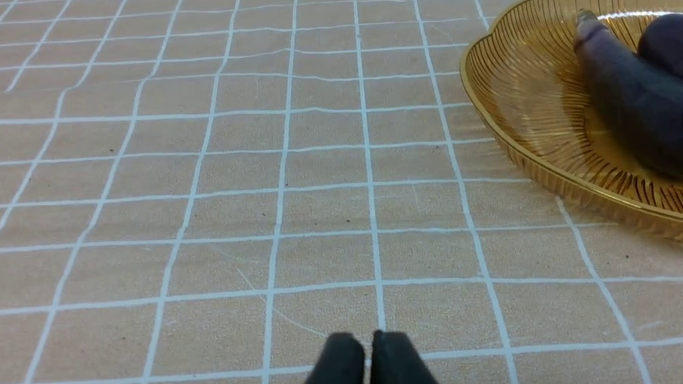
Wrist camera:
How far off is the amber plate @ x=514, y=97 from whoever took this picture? 38.7 cm
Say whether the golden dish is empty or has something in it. It has something in it.
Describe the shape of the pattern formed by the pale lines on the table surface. The lines cross to form a grid of roughly square cells.
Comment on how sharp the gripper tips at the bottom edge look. The dark gripper tips look blurry and out of focus.
